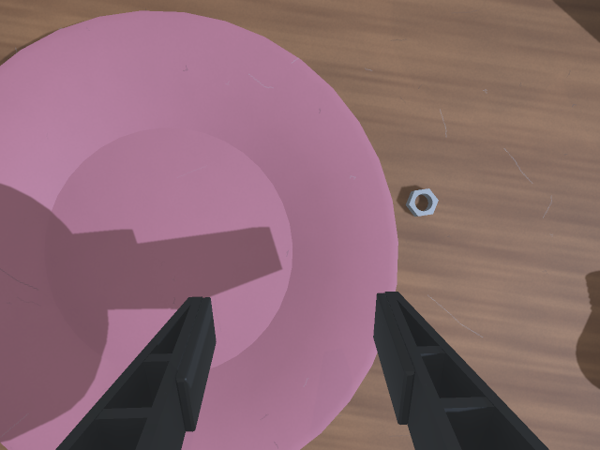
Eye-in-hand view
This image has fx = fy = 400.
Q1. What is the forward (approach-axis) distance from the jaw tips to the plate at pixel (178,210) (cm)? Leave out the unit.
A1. 5.5

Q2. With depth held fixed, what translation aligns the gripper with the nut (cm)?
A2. 5.2 right, then 1.2 up

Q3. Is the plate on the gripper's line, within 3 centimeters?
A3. No.

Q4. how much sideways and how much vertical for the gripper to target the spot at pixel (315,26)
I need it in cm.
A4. 1.0 right, then 7.0 up

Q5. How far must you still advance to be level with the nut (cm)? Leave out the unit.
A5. 5.5

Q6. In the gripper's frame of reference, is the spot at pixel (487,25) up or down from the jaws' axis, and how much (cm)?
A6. 7.1 up

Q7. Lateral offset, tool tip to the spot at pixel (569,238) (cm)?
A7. 10.6 right

